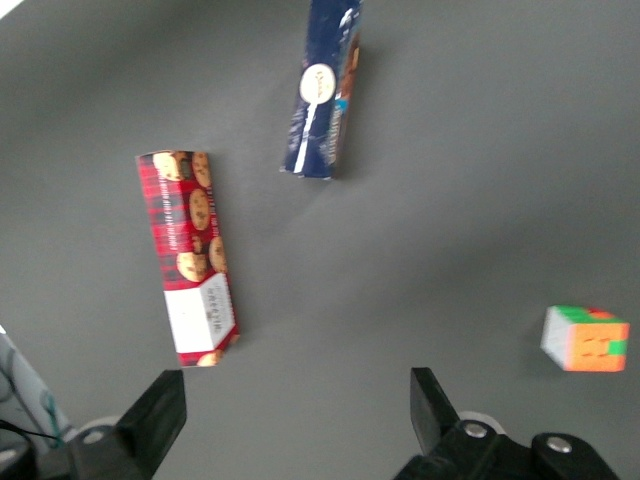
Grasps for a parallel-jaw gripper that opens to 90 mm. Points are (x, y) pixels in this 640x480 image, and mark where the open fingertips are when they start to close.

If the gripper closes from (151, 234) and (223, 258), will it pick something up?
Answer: Yes

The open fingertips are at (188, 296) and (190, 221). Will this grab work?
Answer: No

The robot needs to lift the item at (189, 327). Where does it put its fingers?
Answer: [[156, 261], [223, 256]]

